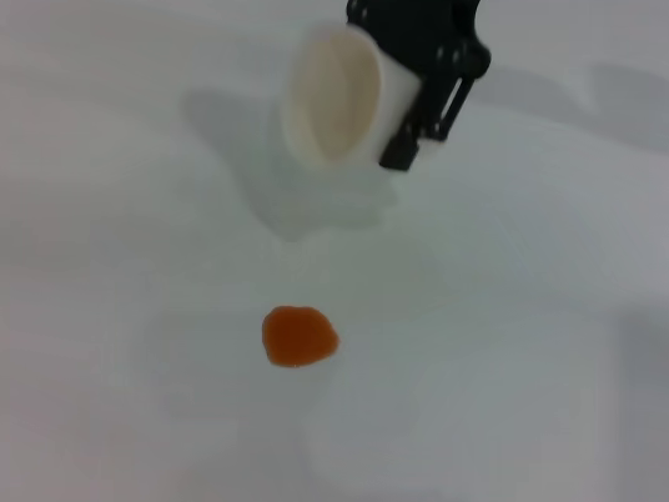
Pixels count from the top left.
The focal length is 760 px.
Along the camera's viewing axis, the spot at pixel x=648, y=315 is 44.9 cm out.
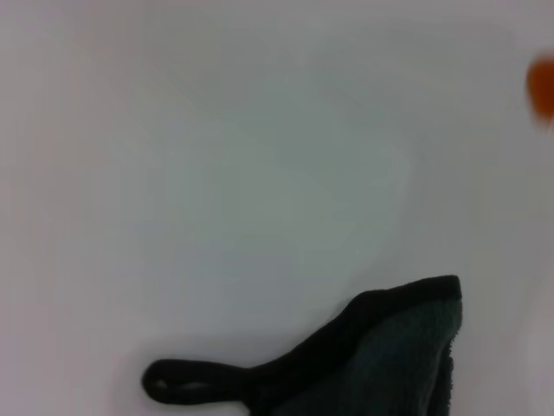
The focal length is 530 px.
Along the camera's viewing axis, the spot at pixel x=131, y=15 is 31.0 cm out.
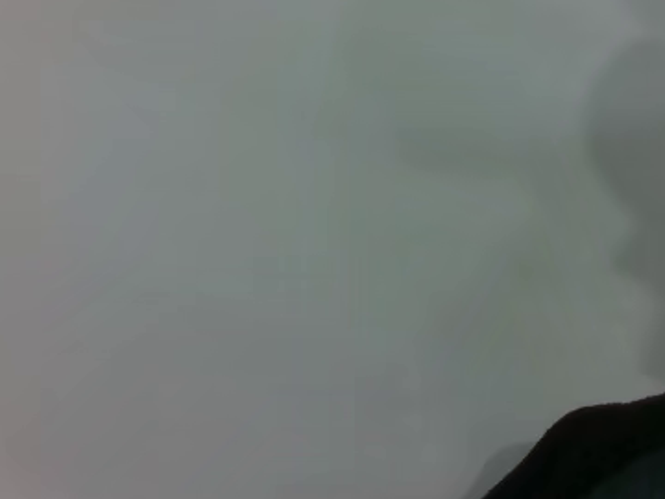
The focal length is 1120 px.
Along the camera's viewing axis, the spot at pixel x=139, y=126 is 28.8 cm out.
